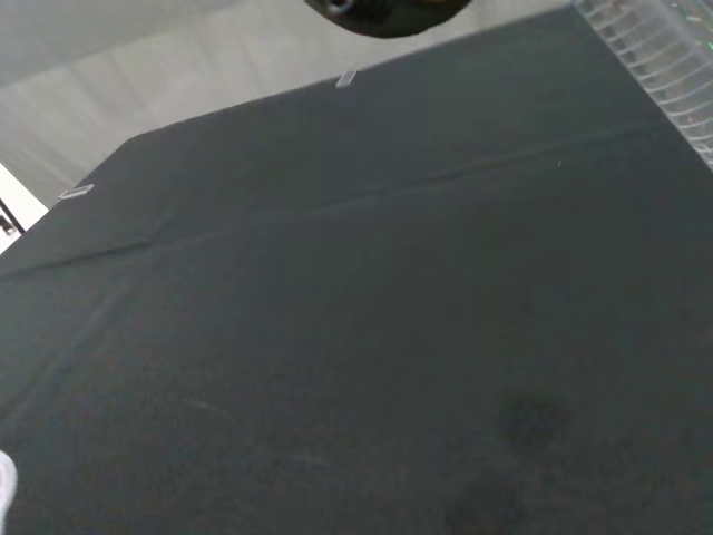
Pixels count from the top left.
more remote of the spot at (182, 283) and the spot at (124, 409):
The spot at (182, 283)
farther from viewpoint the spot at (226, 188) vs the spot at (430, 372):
The spot at (226, 188)
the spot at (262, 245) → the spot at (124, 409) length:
16.8 centimeters
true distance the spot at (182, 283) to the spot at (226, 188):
15.9 centimeters
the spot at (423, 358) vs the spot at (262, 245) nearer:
The spot at (423, 358)
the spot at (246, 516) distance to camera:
30.8 centimeters
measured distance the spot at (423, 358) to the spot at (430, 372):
1.3 centimeters
